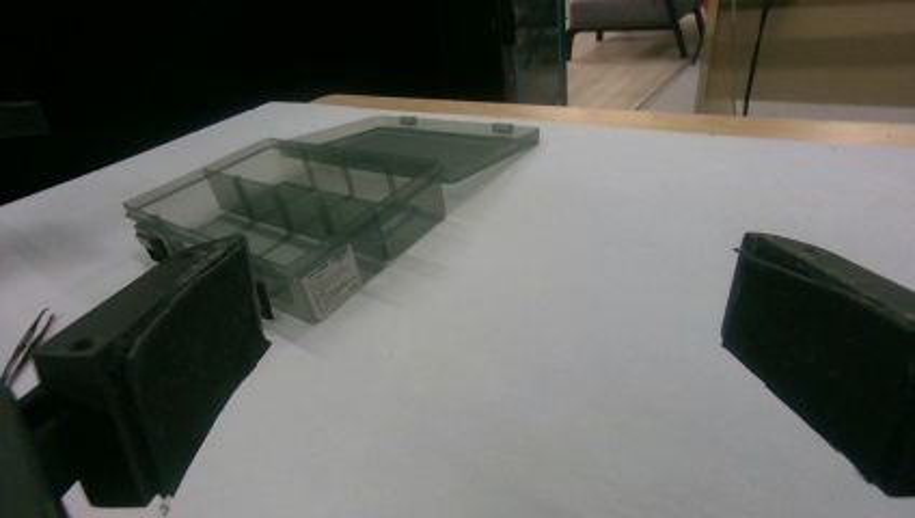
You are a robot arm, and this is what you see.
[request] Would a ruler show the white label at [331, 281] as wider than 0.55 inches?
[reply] yes
